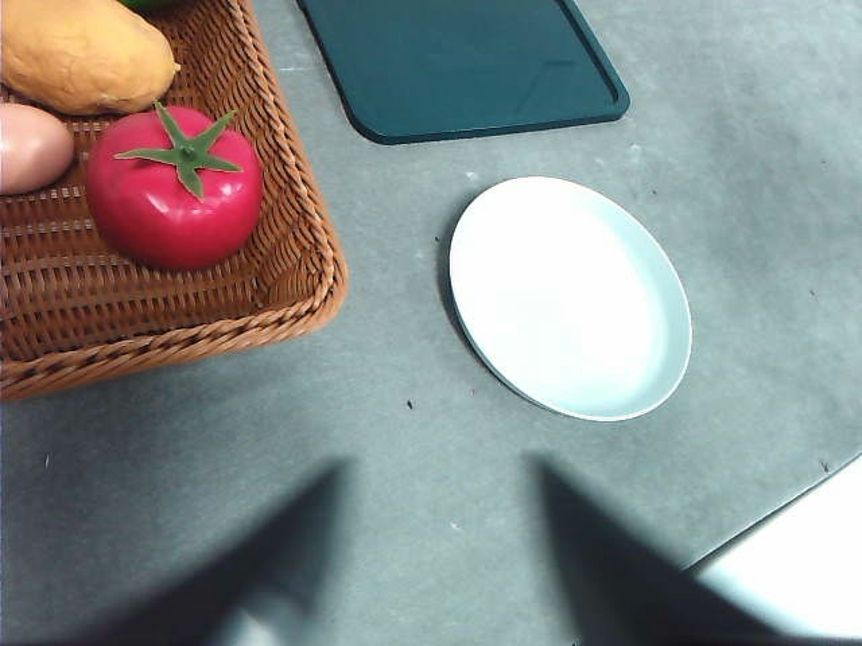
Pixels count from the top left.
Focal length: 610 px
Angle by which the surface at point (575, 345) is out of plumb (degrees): 90
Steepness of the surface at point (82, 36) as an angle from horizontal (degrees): 24
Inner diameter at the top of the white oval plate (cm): 17.4
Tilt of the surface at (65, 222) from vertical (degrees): 87
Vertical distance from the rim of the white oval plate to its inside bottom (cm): 1.3
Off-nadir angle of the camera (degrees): 32
